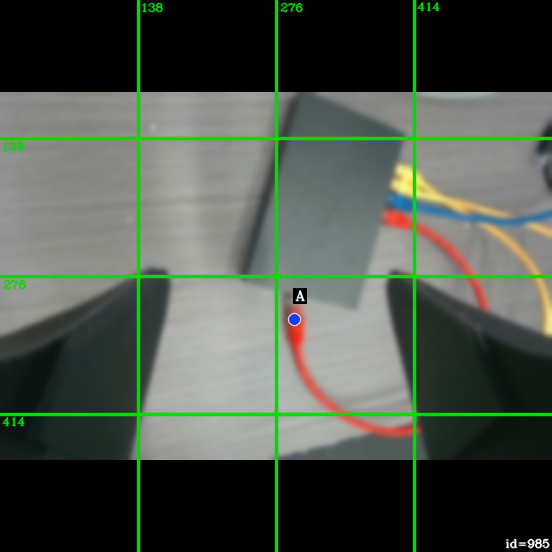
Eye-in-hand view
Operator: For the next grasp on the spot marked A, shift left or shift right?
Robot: The spot marked A? right.
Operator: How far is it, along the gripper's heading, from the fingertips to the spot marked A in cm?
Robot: Roughly 6.3 cm.
